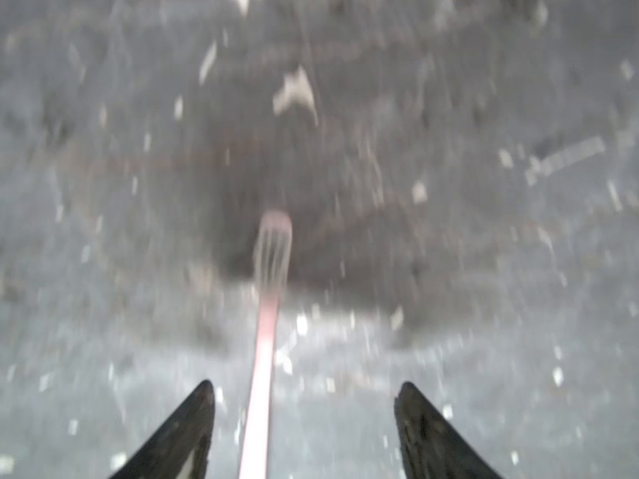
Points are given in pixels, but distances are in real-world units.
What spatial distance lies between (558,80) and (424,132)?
0.123 feet

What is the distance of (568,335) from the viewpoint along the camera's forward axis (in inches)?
4.50

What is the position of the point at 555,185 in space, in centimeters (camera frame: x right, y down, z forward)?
(7.4, -1.6, 8.8)

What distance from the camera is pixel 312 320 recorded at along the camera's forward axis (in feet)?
0.328

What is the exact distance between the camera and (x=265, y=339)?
3.95 inches

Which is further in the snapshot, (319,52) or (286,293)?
(286,293)

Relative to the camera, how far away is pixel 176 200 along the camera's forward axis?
7.9 centimetres

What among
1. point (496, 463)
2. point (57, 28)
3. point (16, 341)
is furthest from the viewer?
point (496, 463)

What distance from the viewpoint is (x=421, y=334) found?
0.107 m

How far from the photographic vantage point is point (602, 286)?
0.105 meters

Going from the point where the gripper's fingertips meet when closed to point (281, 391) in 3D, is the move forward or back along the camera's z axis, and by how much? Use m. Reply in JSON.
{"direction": "forward", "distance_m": 0.018}

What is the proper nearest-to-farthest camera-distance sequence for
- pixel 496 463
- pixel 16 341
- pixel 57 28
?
pixel 57 28
pixel 16 341
pixel 496 463

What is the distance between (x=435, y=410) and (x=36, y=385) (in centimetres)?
14.7

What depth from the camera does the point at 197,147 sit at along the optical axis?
74mm

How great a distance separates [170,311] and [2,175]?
0.191 ft

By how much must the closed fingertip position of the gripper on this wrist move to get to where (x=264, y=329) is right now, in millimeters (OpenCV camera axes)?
(-18, -20, 4)

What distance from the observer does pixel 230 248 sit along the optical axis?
0.086m

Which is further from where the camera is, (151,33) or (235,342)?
(235,342)

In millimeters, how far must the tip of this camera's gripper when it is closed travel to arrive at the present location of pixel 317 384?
19

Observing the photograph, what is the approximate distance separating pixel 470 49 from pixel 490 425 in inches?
5.97

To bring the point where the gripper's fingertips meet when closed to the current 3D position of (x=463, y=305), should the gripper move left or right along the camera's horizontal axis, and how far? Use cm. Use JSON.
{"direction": "right", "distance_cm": 5.7}

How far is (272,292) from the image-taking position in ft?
0.308

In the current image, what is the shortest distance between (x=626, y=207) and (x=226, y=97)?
131 millimetres

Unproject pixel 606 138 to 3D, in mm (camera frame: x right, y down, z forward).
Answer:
(85, -28, 83)

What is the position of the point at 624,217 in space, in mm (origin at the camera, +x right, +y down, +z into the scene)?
(103, -7, 94)

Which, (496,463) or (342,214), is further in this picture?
(496,463)
